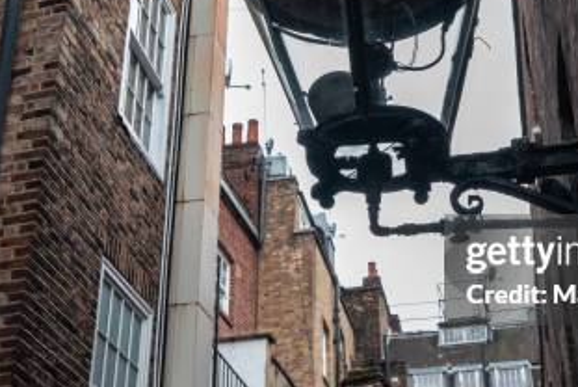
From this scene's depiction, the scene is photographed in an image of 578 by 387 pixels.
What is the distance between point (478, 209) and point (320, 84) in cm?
51

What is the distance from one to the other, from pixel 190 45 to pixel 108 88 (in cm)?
249

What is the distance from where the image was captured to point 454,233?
8.04ft

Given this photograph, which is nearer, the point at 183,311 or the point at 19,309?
the point at 19,309

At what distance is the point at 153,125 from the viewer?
1004 centimetres

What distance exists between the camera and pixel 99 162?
8.37 metres

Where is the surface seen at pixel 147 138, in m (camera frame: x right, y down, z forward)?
(-1.39, -0.54, 9.87)

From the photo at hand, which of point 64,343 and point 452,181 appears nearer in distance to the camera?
point 452,181

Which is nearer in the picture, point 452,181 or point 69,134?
point 452,181

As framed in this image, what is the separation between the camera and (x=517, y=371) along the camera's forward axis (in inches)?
1423

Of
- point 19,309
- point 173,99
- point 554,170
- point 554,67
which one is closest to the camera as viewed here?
point 554,170

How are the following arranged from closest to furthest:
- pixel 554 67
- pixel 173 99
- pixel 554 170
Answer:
pixel 554 170 → pixel 554 67 → pixel 173 99

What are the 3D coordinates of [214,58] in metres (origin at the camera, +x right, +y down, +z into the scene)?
(-0.83, -1.51, 11.14)

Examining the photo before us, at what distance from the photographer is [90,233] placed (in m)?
8.04

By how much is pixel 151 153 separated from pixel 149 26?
1.34 m

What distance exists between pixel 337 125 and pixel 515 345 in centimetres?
3835

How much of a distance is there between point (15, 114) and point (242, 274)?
14.1 meters

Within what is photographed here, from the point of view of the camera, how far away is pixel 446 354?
40.2 m

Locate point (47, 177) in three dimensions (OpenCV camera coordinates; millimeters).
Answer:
(-1744, -118, 7294)

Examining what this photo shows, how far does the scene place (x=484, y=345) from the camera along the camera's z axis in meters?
39.9

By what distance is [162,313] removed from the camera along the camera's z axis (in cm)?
957

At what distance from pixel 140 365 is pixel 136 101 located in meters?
2.50

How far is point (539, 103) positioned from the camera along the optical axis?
36.6ft
